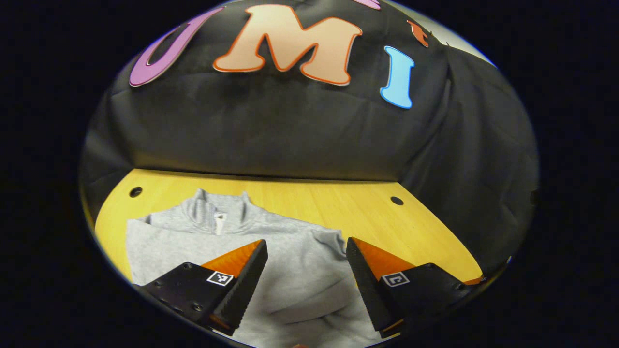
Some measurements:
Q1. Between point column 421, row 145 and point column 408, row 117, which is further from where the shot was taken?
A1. point column 421, row 145

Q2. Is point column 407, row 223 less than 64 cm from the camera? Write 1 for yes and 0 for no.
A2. 1

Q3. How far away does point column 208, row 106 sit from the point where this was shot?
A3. 22.9 cm

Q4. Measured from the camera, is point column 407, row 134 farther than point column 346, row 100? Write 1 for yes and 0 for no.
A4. 1

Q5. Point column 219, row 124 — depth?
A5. 26.2 cm

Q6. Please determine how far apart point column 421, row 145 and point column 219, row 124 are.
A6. 56.6 cm

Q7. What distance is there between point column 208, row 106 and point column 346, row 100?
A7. 28.6 cm

